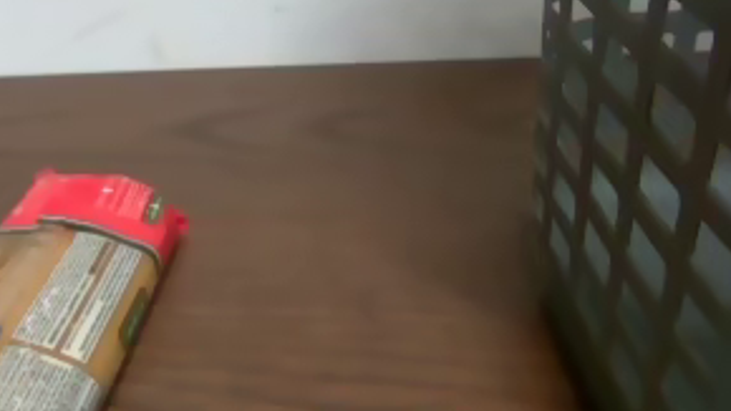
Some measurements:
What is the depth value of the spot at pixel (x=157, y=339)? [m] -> The spot at pixel (x=157, y=339) is at a depth of 0.355 m.
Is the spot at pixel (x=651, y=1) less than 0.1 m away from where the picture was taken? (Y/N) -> N
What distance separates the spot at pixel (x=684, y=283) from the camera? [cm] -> From the lens, the spot at pixel (x=684, y=283) is about 24.4 cm away.
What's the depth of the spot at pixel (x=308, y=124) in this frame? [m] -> The range from the camera to the spot at pixel (x=308, y=124) is 0.539 m.
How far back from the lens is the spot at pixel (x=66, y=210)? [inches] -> The depth of the spot at pixel (x=66, y=210) is 14.7 in.
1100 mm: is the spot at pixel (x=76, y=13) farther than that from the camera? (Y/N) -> N
